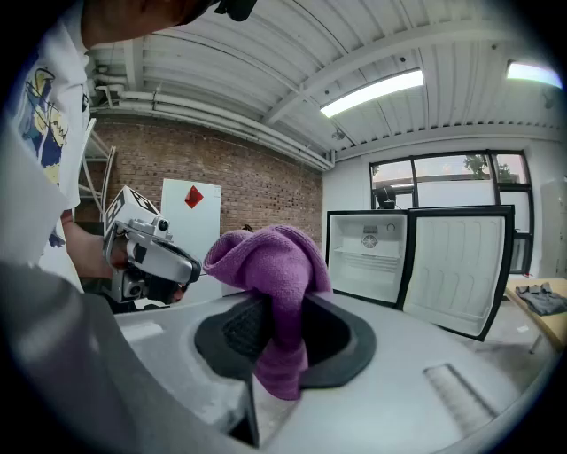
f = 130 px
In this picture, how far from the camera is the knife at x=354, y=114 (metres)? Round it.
not found
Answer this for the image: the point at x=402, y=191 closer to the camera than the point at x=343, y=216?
nope
